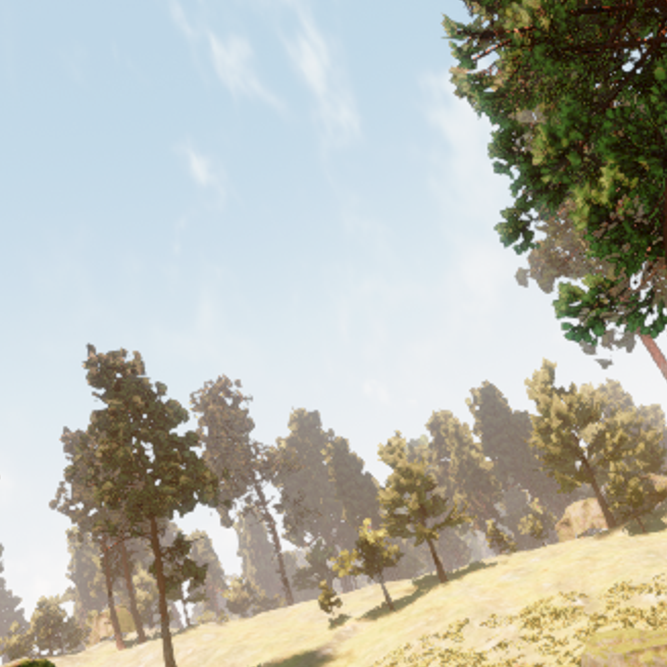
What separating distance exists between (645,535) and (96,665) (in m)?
48.9

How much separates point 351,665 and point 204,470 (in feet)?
50.2

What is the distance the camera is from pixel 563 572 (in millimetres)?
38795

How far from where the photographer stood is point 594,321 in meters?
11.8

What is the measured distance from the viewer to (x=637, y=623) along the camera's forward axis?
27.3 meters

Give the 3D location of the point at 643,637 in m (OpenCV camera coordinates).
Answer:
(10.68, 10.45, 19.87)

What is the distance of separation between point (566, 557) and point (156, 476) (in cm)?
2796

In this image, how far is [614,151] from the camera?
1241cm

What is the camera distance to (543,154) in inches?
526

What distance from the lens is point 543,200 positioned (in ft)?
63.5

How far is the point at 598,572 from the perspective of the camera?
36.5 m

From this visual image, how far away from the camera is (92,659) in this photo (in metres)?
62.2

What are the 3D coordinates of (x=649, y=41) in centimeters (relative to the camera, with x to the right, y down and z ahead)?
(717, -633, 1541)

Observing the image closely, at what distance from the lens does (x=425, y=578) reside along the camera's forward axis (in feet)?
190

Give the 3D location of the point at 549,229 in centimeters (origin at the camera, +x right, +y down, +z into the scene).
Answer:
(2044, -913, 6191)

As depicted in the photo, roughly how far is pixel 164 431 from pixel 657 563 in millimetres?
31090

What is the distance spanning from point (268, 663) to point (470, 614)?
15.6 meters
